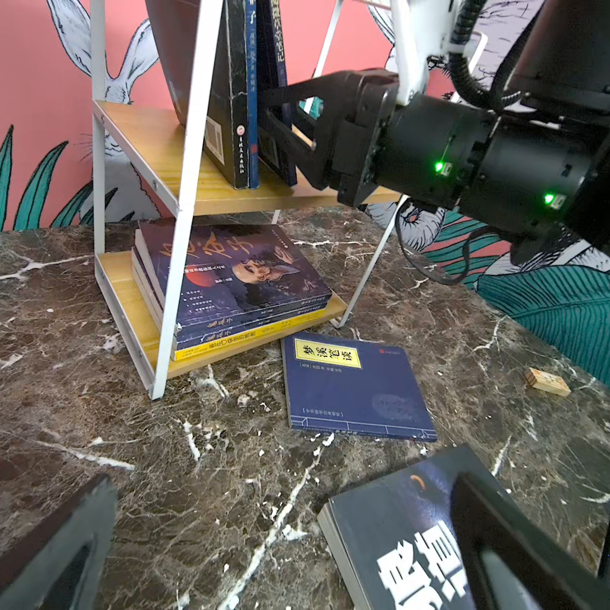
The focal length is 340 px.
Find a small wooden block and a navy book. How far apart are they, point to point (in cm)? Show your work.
Small wooden block: at (546, 382), depth ≈ 55.0 cm
Navy book: at (353, 390), depth ≈ 42.9 cm
Gap in the image plane ≈ 33.8 cm
Depth gap = 55.0 − 42.9 = 12.1 cm
Distance = √(gap in the image plane² + depth gap²) = √(33.8² + 12.1²) = 35.9 cm
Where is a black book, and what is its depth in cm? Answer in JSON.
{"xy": [271, 66], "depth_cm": 24.1}
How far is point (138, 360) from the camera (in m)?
0.370
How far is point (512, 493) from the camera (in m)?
0.391
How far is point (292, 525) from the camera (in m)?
0.300
